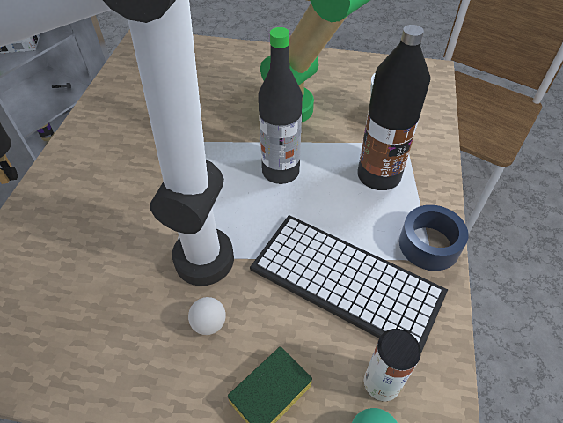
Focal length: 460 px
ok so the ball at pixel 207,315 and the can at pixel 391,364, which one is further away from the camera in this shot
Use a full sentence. Of the ball at pixel 207,315 and the can at pixel 391,364, the one with the larger depth is the ball.
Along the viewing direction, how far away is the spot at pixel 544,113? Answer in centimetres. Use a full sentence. The spot at pixel 544,113 appears at a camera distance of 247.4 centimeters.
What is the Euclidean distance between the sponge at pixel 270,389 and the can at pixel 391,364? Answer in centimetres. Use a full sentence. Measured point to point, the sponge at pixel 270,389 and the can at pixel 391,364 are 17.9 centimeters apart.
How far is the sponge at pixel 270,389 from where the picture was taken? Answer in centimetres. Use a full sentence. The camera is separated from the sponge at pixel 270,389 by 63.9 centimeters.
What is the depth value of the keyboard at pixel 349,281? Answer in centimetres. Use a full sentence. The estimated depth of the keyboard at pixel 349,281 from the camera is 75.9 centimeters.
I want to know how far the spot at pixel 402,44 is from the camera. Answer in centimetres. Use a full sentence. The spot at pixel 402,44 sits 69.6 centimeters from the camera.
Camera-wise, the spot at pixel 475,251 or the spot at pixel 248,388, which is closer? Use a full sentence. Looking at the spot at pixel 475,251 and the spot at pixel 248,388, the camera sits closer to the spot at pixel 248,388.
